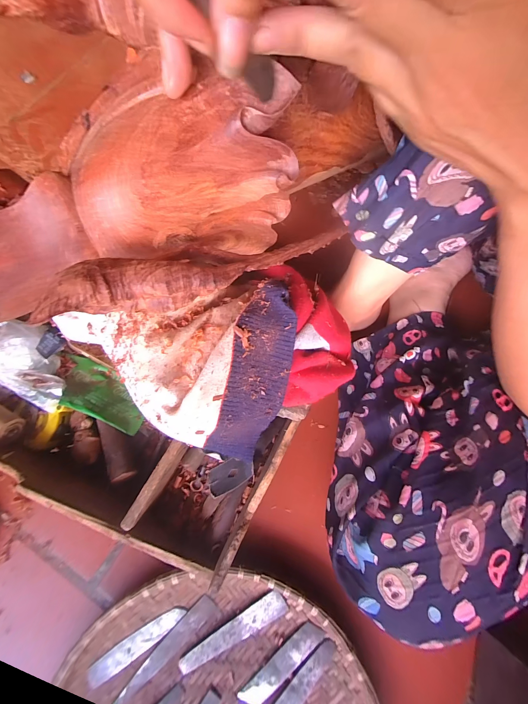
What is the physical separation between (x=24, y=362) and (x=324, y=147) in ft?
1.188

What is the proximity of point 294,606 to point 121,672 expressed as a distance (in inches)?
7.35

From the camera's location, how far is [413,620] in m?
0.203

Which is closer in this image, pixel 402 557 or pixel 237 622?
pixel 402 557

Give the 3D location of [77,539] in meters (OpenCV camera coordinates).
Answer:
(-0.220, 0.221, 0.324)

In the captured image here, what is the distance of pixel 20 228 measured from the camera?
133 mm

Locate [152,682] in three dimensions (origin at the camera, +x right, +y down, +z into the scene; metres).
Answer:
(-0.114, 0.339, 0.282)

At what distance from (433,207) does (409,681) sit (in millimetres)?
456

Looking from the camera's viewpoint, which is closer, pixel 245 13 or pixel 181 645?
pixel 245 13

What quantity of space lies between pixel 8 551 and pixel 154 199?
0.425 metres

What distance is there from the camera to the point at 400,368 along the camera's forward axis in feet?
0.997

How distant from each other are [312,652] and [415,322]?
375 mm

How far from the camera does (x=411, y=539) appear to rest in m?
0.213

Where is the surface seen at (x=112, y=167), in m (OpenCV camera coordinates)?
(-0.072, -0.088, 0.131)

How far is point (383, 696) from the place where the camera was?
0.262 m

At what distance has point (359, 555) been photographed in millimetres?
221

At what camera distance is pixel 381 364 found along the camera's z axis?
0.337 m

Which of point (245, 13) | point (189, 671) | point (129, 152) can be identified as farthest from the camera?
point (189, 671)

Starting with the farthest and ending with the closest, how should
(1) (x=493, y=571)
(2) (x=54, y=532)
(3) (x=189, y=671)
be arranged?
(2) (x=54, y=532)
(3) (x=189, y=671)
(1) (x=493, y=571)

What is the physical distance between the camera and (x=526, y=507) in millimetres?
215

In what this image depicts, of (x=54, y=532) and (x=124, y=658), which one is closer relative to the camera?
(x=124, y=658)

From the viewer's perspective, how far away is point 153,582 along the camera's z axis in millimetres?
290

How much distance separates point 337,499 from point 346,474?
2.5 centimetres
